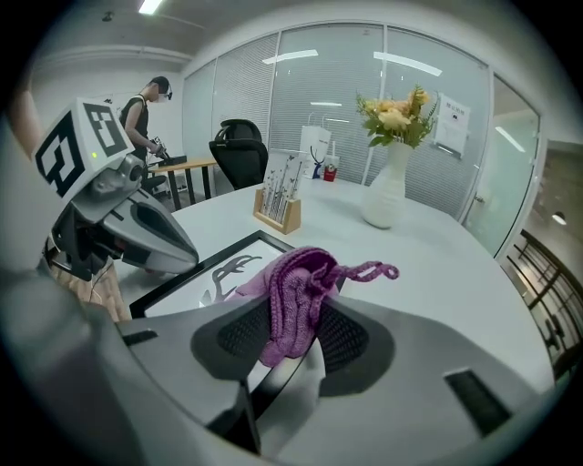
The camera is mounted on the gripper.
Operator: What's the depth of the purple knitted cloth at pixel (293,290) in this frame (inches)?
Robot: Around 3.0 inches.
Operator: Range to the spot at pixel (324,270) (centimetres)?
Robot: Around 7.9 centimetres.
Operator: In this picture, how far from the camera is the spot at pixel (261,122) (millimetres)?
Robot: Around 1371 millimetres.
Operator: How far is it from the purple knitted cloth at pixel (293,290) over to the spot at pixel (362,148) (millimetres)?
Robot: Around 1446 millimetres.
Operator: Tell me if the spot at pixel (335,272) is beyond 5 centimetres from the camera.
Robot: Yes.
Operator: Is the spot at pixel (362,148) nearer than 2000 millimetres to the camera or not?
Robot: Yes.
